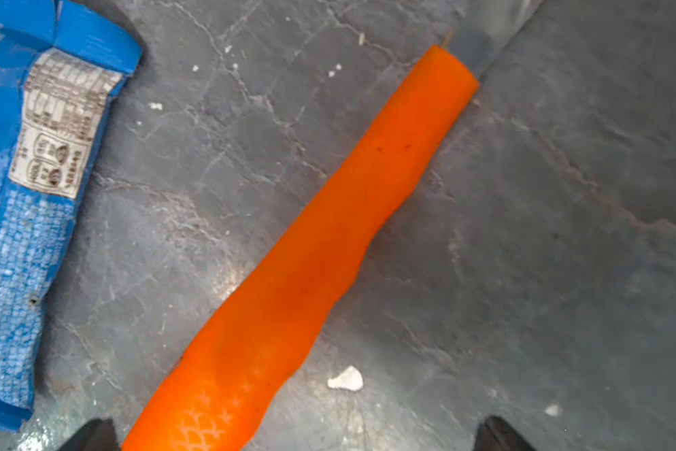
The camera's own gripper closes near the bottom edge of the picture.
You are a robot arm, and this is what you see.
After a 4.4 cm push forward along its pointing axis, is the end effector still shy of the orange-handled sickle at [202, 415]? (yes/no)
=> No
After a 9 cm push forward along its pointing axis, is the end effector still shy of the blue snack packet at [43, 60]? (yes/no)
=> No
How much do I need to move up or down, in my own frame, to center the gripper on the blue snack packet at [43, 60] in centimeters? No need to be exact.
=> 6 up
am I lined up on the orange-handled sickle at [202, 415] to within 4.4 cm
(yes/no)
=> Yes
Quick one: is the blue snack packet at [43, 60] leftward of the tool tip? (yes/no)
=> Yes
